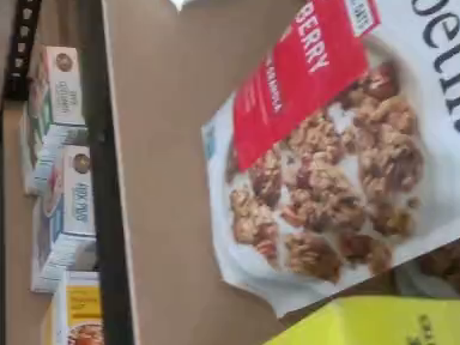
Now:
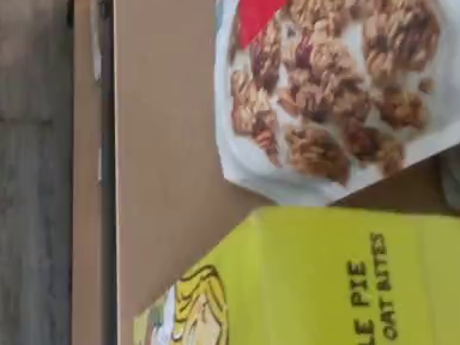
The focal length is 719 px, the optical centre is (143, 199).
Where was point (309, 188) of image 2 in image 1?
[303, 287]
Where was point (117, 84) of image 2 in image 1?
[125, 201]
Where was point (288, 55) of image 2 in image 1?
[288, 178]
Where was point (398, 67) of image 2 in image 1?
[389, 189]
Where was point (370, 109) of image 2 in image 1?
[365, 221]
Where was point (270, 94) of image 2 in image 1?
[272, 209]
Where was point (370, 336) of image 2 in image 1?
out of view
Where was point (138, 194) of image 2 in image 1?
[151, 297]
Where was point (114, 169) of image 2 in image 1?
[125, 276]
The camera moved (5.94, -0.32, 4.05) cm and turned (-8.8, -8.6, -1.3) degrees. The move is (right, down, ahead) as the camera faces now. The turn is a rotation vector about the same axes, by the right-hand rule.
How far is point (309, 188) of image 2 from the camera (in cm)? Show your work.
Match in image 1: (303, 287)
Lens distortion: small
Without the rotation = (303, 287) rotated by (8.8, 8.6, 1.3) degrees = (419, 182)
Parallax in x = 419 - 309 = 110 px
Pixels from centre = 419 - 143 = 276 px
Depth = (focal length · move right - pixels from centre · move ahead) / parallax = (719 · 5.94 - 276 · 4.05) / 110 = (4270.86 - 1117.8) / 110 = 3153.06 / 110 = 28.7 cm
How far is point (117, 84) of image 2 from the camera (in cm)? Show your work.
Match in image 1: (125, 201)
Lens distortion: small
Without the rotation = (125, 201) rotated by (8.8, 8.6, 1.3) degrees = (235, 90)
Parallax in x = 235 - 117 = 118 px
Pixels from centre = 235 - 143 = 92 px
Depth = (focal length · move right - pixels from centre · move ahead) / parallax = (719 · 5.94 - 92 · 4.05) / 118 = (4270.86 - 372.6) / 118 = 3898.26 / 118 = 33.0 cm
